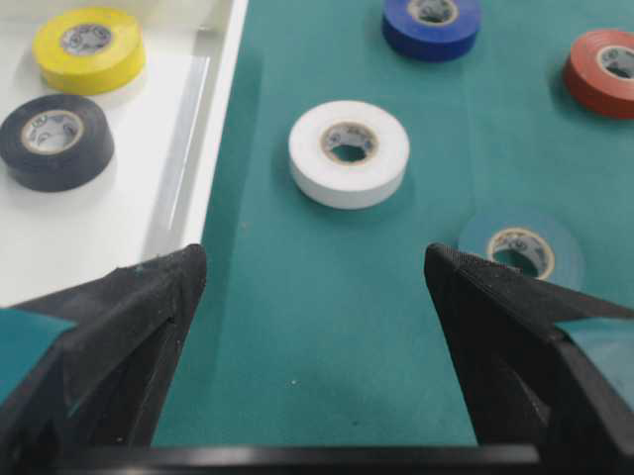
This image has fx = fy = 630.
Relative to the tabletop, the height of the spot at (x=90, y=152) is 0.02 m.
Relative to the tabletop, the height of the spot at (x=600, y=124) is 0.00 m.
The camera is 0.32 m above the tabletop.
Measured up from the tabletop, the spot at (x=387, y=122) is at 0.02 m.
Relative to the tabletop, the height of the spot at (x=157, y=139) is 0.00 m.
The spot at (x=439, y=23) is 0.02 m above the tabletop.
